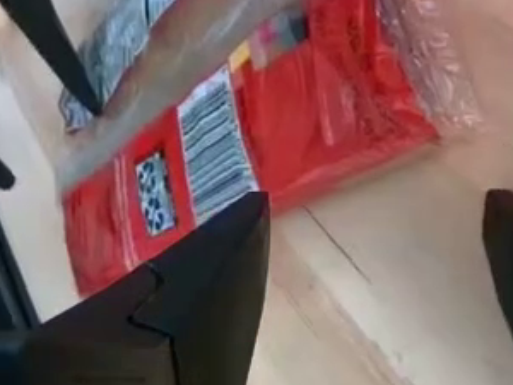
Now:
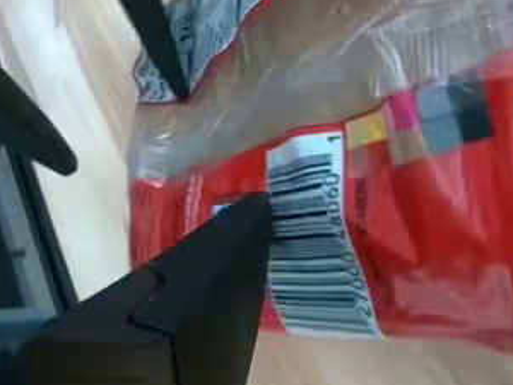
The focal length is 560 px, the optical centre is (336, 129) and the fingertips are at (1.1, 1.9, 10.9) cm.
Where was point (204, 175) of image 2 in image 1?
[126, 151]
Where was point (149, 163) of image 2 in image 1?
[78, 168]
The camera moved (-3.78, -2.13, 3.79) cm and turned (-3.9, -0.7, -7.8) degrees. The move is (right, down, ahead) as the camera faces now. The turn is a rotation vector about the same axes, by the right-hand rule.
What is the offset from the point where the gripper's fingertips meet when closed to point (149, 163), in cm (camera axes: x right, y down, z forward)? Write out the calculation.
Match in image 1: (78, 168)
Lens distortion: small
With the camera's turn undone = (78, 168) rotated by (3.9, 0.7, 7.8) degrees = (86, 95)
Shift in y = 95 - 163 = -68 px
Pixels from centre = 95 - 129 = -34 px
Depth = (focal length * move down - pixels from centre * move ahead) / shift = (560 * (-2.13) - (-34) * 3.79) / (-68) = (-1192.8 - (-128.86)) / (-68) = -1063.94 / (-68) = 15.6 cm
Right of the camera = (x - centre x) * depth / focal length = (149 - 336) * 15.6 / 560 = -5.2 cm
Down from the camera = (y - centre y) * depth / focal length = (163 - 129) * 15.6 / 560 = 0.9 cm
Offset = (right, down, depth) - fingertips = (-5.2, 0.9, 15.6) - (1.1, 1.9, 10.9) = (-6.3, -1.0, 4.7) cm
Between the fingers? no
